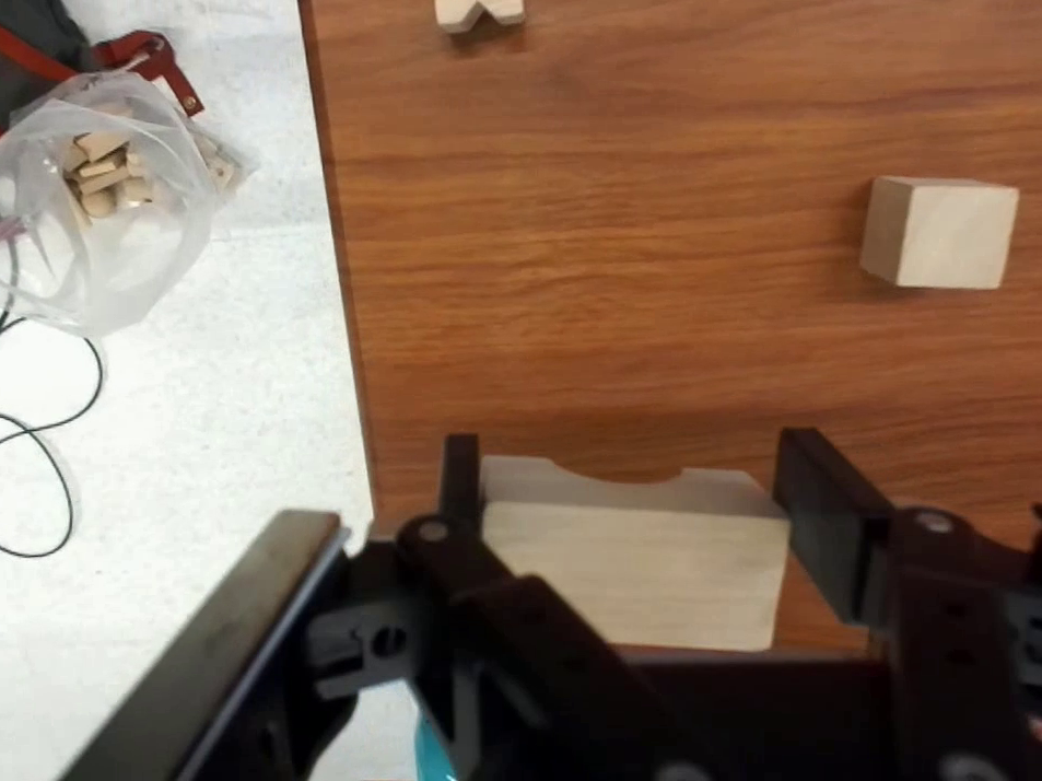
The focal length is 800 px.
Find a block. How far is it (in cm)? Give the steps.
Position in the image: (936, 241)
Edge pixels: (937, 286), (941, 179)
Apparent size = sqrt((941 - 937)^2 + (286 - 179)^2) = 107 px
Actual size ≈ 2.9 cm
Depth = focal length * actual size / apparent size = 800 * 2.9 / 107 = 21.7 cm
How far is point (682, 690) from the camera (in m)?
0.092
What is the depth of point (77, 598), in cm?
119.3
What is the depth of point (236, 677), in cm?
9.1
